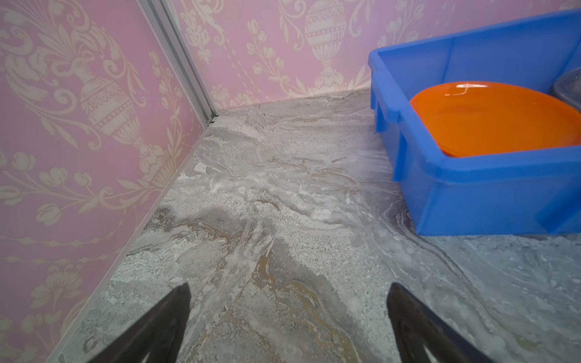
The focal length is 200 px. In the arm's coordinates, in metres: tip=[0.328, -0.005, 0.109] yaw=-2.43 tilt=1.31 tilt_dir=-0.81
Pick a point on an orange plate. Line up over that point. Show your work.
Orange plate: at (479, 117)
Spot straight below the gripper: (310, 344)
Gap right in the image: about 0.220 m
Gap up in the image: about 0.186 m
Image right, in the arm's axes = (cos(yaw), sin(yaw)) = (cos(-2.43), sin(-2.43)) = (-0.757, -0.653)
Image up, in the arm's axes = (-sin(yaw), cos(yaw)) = (0.653, -0.757)
Move = gap right * image right + gap up * image up = 0.220 * (-0.757, -0.653) + 0.186 * (0.653, -0.757) = (-0.045, -0.284) m
Goal = tip + move = (0.328, -0.005) + (-0.045, -0.284) = (0.283, -0.289) m
Distance to move = sqrt((-0.045)^2 + (-0.284)^2) = 0.288 m
Lined up before the move (within 0.02 m)? 0.288 >= 0.02, so no
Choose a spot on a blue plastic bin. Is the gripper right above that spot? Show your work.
Blue plastic bin: at (513, 193)
Spot straight below the gripper: (310, 344)
Gap right in the image: about 0.152 m
Gap up in the image: about 0.060 m
Image right, in the arm's axes = (cos(yaw), sin(yaw)) = (cos(-2.43), sin(-2.43)) = (-0.757, -0.653)
Image up, in the arm's axes = (-sin(yaw), cos(yaw)) = (0.653, -0.757)
Move = gap right * image right + gap up * image up = 0.152 * (-0.757, -0.653) + 0.060 * (0.653, -0.757) = (-0.076, -0.145) m
Goal = tip + move = (0.328, -0.005) + (-0.076, -0.145) = (0.252, -0.150) m
Distance to move = sqrt((-0.076)^2 + (-0.145)^2) = 0.164 m
Lined up (within 0.02 m)? 0.164 >= 0.02, so no
